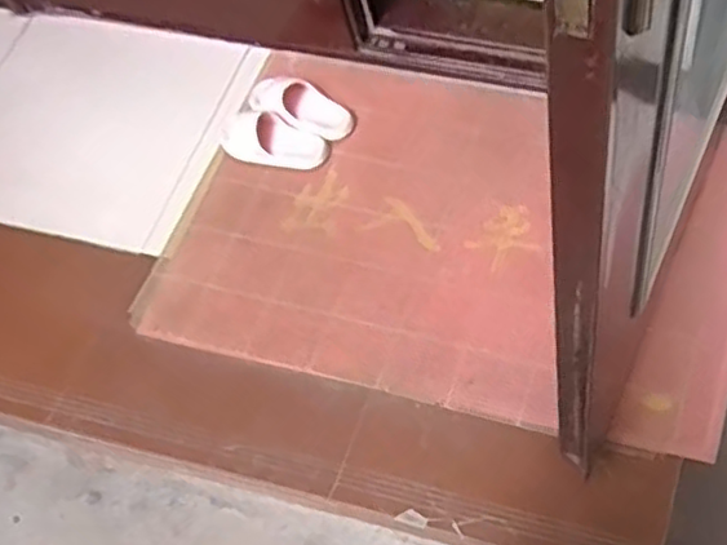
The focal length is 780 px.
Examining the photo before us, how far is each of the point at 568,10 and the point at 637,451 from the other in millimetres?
991

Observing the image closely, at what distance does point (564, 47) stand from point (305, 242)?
1230mm

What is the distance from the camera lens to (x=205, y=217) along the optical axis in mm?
1858

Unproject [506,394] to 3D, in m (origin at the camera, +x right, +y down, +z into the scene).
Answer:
(0.276, 0.235, 1.457)

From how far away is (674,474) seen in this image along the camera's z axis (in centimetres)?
131.3

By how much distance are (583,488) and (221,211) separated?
101.9 centimetres

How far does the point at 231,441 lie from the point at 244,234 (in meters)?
0.463

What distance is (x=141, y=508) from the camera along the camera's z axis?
5.394ft

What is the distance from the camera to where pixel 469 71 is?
1.943m

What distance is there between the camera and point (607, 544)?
129.5cm

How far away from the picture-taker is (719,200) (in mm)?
1554

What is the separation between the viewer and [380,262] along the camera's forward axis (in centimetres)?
171.6

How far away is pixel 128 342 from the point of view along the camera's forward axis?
5.725 feet

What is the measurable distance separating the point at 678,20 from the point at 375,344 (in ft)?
3.338

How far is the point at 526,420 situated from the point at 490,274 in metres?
0.344

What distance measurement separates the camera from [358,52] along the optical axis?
2.041 m

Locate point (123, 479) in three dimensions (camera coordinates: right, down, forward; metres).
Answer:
(-0.477, 0.433, 1.667)

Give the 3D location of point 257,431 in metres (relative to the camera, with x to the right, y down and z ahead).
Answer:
(-0.197, 0.318, 1.556)
